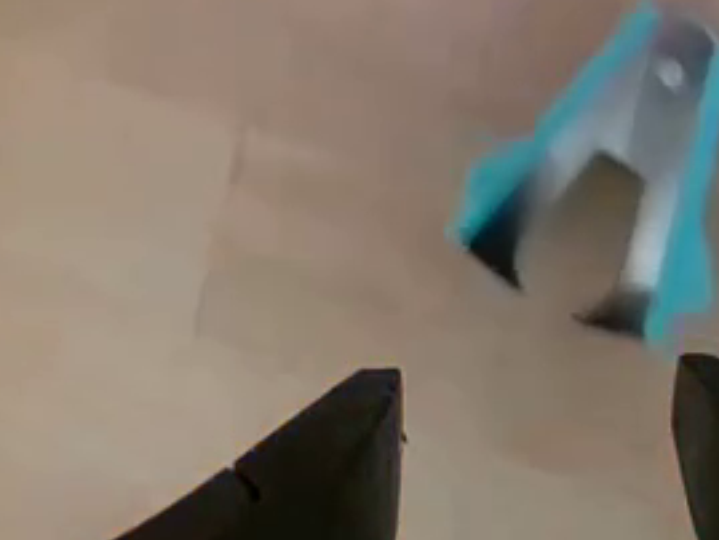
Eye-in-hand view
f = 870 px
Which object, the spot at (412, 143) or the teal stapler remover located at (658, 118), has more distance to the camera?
the spot at (412, 143)
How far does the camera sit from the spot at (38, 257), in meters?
0.198 m
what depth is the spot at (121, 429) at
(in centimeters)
20.5 cm
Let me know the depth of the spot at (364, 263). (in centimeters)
17.8 cm
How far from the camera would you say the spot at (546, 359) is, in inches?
6.8 in
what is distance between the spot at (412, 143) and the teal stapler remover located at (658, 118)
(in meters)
0.049 m
